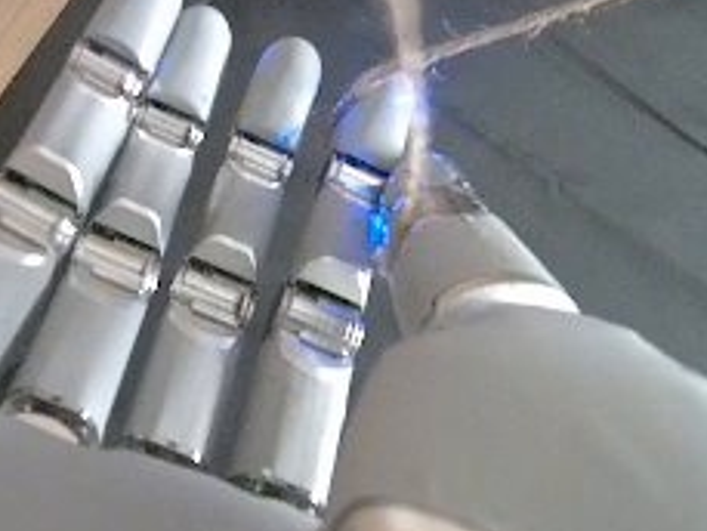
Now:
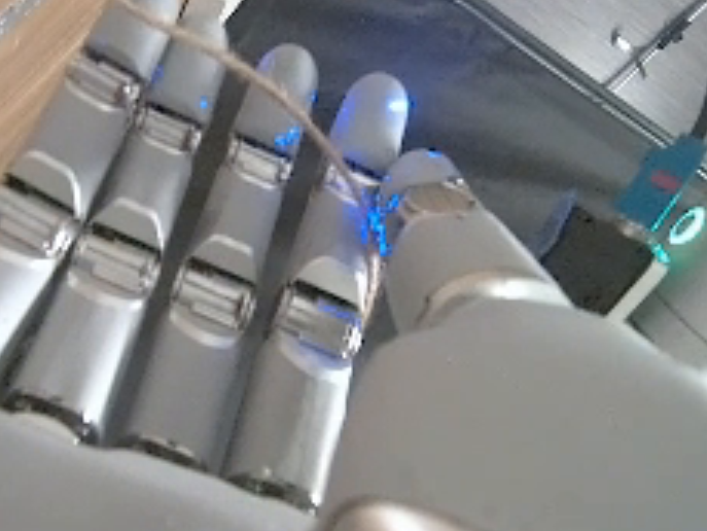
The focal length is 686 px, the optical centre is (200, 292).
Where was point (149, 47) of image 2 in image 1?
moved
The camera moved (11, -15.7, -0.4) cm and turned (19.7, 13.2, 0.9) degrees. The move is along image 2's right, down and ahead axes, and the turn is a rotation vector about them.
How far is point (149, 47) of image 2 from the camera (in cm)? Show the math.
Same point in image 1: it moved, so can't triangulate
Estimated depth ≈ 13.1 cm
